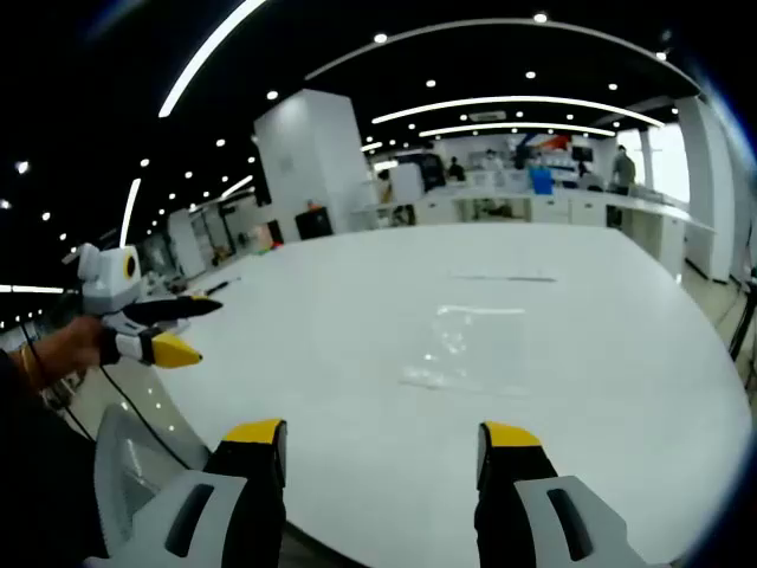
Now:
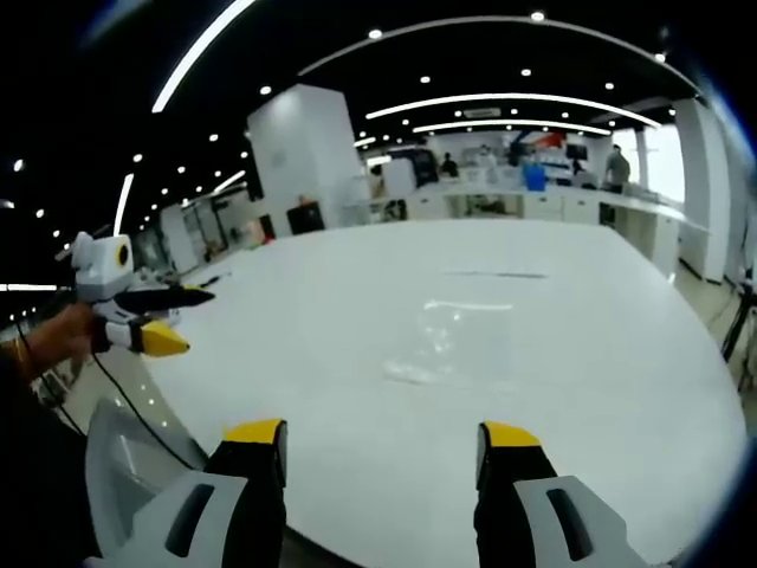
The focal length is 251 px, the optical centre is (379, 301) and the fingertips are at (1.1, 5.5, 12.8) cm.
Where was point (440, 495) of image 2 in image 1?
[444, 497]
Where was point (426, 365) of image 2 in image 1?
[437, 369]
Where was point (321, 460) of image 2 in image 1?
[324, 463]
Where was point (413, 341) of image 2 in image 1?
[422, 345]
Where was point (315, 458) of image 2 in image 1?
[319, 461]
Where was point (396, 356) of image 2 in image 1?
[407, 361]
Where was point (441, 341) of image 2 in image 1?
[453, 345]
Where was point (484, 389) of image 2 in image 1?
[495, 393]
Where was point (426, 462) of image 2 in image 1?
[435, 466]
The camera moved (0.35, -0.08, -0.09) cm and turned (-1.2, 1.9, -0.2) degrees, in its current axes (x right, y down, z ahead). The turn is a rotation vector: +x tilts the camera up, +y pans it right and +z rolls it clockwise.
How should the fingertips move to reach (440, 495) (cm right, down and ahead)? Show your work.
In image 1: (444, 497)
Lens distortion: too large to triangulate
Estimated depth ~ 17.6 cm
Right of the camera ~ 5.6 cm
Down from the camera ~ 17.9 cm
Offset = (right, down, depth) - fingertips = (5.6, 17.9, 17.6) - (1.1, 5.5, 12.8) = (4.5, 12.4, 4.8) cm
Would the fingertips close on that exact spot? no
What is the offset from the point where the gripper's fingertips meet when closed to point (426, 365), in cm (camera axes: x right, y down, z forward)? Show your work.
In image 1: (437, 369)
Lens distortion: small
Corrected for the turn = (437, 369) rotated by (1.2, -1.9, 0.2) degrees = (428, 363)
Shift in x = 428 - 426 = 2 px, too small to triangulate
Estimated depth ~ 33.8 cm
Right of the camera ~ 6.5 cm
Down from the camera ~ 8.9 cm
Offset = (right, down, depth) - fingertips = (6.5, 8.9, 33.8) - (1.1, 5.5, 12.8) = (5.4, 3.4, 21.0) cm
Would the fingertips close on that exact spot? no
